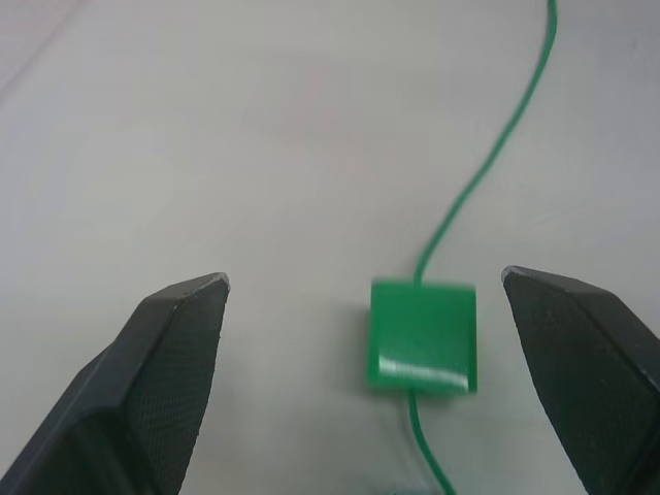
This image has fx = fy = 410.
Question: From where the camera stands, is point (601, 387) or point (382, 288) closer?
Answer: point (601, 387)

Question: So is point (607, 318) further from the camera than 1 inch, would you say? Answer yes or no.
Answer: yes

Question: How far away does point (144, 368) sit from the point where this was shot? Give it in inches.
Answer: 2.4

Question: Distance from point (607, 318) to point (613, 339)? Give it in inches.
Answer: 0.2

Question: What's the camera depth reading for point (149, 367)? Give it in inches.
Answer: 2.4

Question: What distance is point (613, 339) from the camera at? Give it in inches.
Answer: 2.5

